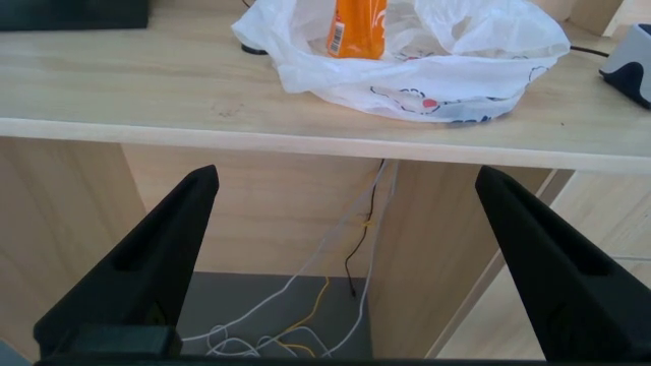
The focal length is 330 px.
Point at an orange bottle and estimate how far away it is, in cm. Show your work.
Position in the image: (356, 39)
Endpoints: (331, 27), (384, 29)
Size in pixels = sqrt((384 - 331)^2 + (29 - 27)^2) = 53 px
True size: about 5.7 cm
Depth = focal length * true size / size in pixels = 330 * 5.7 / 53 = 35.5 cm
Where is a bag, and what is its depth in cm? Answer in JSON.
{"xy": [469, 79], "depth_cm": 31.2}
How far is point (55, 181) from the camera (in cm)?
62.3
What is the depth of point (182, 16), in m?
0.494
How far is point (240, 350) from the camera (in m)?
1.042
